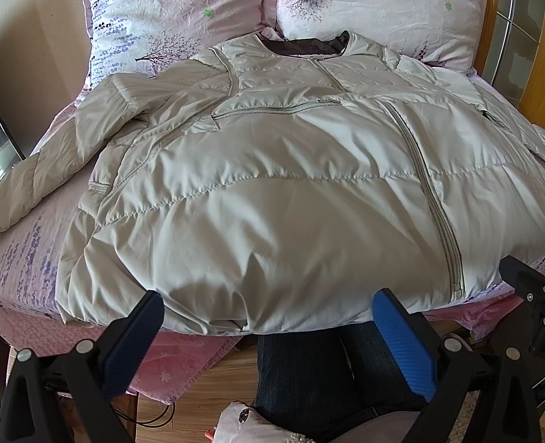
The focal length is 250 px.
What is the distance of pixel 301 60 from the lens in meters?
0.38

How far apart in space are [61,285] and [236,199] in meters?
0.15

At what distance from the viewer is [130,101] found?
0.26 metres

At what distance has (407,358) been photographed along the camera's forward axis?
72mm

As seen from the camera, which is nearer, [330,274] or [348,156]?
[330,274]

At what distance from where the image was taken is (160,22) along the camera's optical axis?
0.35 metres

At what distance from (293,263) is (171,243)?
0.07 metres

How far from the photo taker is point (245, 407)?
0.32 m

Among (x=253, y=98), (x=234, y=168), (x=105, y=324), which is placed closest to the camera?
(x=105, y=324)

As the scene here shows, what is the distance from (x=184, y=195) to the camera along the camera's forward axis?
0.17 metres

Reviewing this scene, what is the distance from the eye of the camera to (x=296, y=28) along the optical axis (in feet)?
1.39

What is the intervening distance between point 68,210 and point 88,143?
0.304 feet

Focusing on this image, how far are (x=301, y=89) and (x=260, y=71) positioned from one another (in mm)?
155

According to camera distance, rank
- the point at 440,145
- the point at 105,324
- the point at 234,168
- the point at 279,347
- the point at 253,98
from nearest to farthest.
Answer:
the point at 105,324 → the point at 234,168 → the point at 440,145 → the point at 253,98 → the point at 279,347

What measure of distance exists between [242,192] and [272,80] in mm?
233

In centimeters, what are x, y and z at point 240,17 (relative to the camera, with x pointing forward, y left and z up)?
(39.6, 6.6, 42.7)

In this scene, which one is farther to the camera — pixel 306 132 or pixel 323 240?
pixel 306 132

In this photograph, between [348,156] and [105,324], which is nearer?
[105,324]

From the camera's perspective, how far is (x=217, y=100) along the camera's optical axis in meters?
0.24

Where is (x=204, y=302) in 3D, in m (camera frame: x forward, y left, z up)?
(0.119, 0.034, -0.041)

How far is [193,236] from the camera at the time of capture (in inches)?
5.51

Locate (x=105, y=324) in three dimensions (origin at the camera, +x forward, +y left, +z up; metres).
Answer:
(0.122, 0.103, -0.064)

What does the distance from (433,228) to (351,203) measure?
66mm
